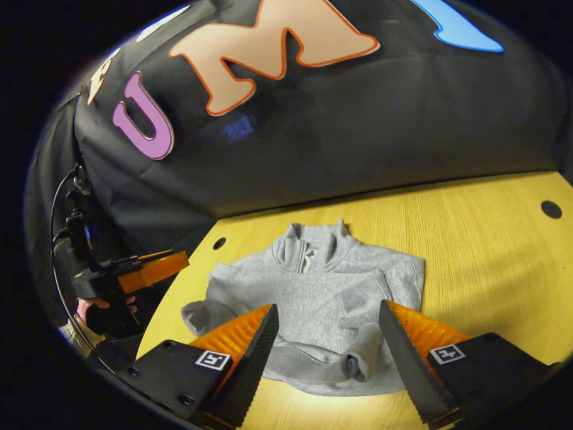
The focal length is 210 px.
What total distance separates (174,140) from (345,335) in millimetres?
598

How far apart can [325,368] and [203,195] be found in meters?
0.578

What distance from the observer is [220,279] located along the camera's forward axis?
1.327 ft

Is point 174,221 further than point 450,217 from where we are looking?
Yes

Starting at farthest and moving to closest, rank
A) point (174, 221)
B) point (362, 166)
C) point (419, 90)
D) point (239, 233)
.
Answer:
point (174, 221) > point (239, 233) > point (362, 166) > point (419, 90)

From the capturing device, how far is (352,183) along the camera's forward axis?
1.355ft

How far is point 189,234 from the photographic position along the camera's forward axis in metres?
0.736

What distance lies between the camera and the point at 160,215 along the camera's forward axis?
0.657m

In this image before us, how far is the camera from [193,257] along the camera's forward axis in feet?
1.944

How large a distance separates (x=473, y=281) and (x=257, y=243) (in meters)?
0.446

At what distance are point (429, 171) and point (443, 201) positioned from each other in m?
0.077

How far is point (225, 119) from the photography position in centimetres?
39.4

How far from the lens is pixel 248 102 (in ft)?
1.163

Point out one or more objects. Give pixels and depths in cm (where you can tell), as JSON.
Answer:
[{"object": "sweatshirt", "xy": [313, 306], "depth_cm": 25.4}, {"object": "table", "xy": [509, 262]}]

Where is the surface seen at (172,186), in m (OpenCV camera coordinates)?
(-0.366, -0.101, 0.563)

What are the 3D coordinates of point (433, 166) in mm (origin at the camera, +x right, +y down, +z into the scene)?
(284, -115, 315)

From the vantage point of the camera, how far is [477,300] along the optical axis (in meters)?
0.143

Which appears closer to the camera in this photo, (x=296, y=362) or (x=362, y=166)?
(x=296, y=362)
